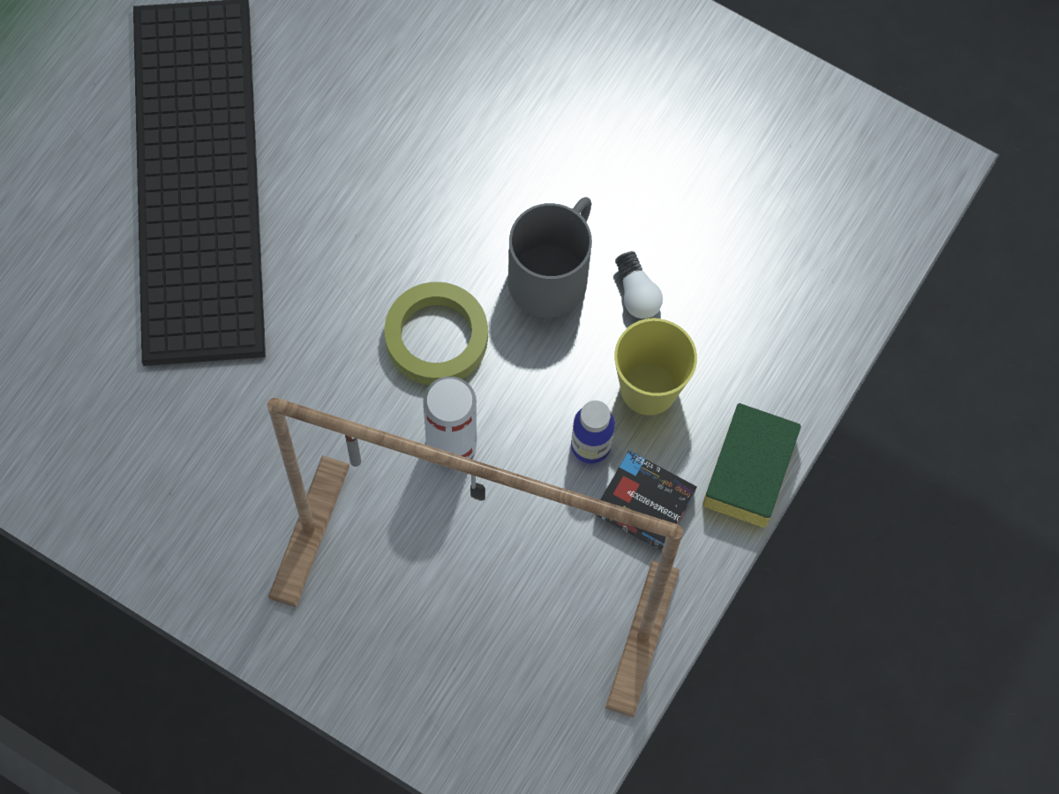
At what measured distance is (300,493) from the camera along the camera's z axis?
1984 mm

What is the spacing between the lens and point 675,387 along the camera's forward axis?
7.153 feet

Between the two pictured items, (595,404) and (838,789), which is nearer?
(595,404)

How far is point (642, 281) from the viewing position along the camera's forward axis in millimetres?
2192

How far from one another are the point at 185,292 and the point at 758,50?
0.701m

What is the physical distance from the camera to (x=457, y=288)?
2.199 meters

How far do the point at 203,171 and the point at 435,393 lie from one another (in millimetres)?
416

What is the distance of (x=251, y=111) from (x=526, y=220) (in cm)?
35.2

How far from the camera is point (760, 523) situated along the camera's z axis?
6.982 ft

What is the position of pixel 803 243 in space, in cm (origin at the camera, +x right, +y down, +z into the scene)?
(30.0, -16.8, 225.2)

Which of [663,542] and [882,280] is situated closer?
[663,542]

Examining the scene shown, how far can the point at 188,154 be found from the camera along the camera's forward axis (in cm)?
225.5

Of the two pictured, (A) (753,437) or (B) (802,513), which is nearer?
(A) (753,437)

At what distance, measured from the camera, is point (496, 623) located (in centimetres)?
209.7

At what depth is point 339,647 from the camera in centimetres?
208.5

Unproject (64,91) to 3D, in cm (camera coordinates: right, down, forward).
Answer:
(-51.9, -34.2, 229.8)

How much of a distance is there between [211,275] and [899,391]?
1213mm

